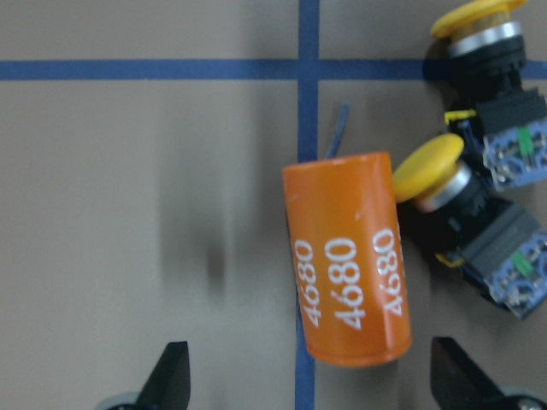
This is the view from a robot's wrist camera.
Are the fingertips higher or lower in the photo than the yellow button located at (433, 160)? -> lower
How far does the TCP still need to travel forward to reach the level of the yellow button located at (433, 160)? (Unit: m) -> 0.011
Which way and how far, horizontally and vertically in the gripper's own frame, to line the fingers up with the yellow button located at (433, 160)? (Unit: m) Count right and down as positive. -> [0.052, -0.076]
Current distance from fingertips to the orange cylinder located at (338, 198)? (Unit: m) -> 0.062
